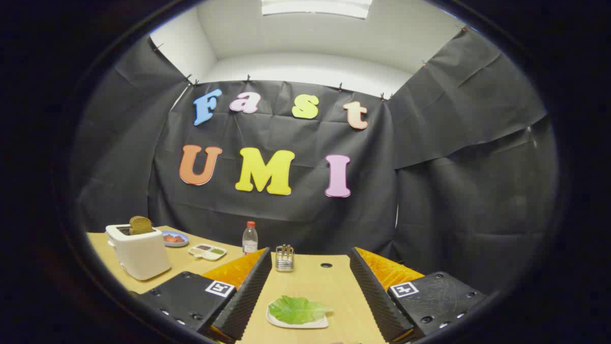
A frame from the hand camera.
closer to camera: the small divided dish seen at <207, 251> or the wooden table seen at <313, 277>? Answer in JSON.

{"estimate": "wooden table"}

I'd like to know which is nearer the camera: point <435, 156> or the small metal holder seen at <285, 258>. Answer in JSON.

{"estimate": "small metal holder seen at <285, 258>"}

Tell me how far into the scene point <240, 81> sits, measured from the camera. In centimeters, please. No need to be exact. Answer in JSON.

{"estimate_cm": 113}

